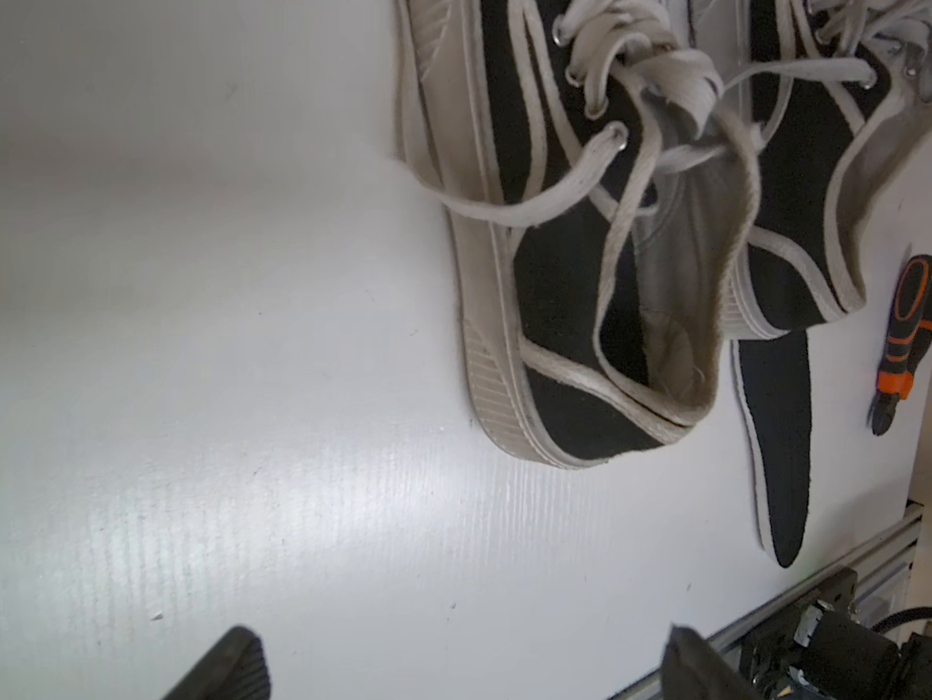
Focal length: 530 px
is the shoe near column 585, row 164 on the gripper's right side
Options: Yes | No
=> Yes
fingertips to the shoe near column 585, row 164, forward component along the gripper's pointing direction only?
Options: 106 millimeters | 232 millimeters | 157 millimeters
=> 106 millimeters
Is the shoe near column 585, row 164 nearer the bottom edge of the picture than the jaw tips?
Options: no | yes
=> no
